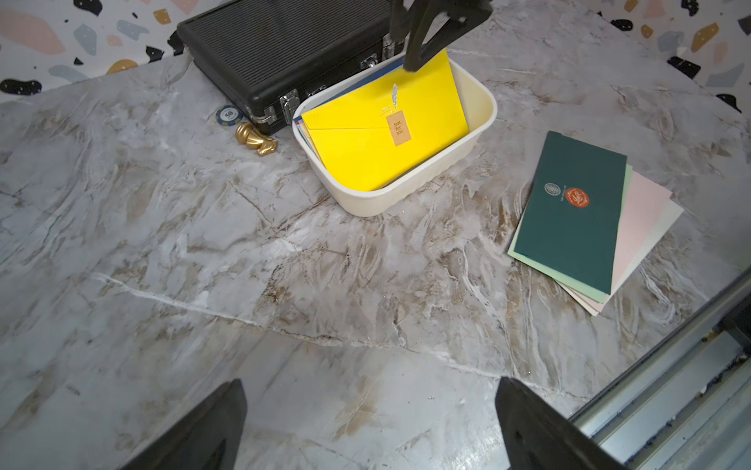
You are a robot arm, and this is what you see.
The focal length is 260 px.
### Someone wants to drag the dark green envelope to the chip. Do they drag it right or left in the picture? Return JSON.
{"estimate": "left"}

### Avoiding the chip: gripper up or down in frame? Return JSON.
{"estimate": "down"}

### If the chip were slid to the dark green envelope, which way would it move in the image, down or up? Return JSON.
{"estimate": "down"}

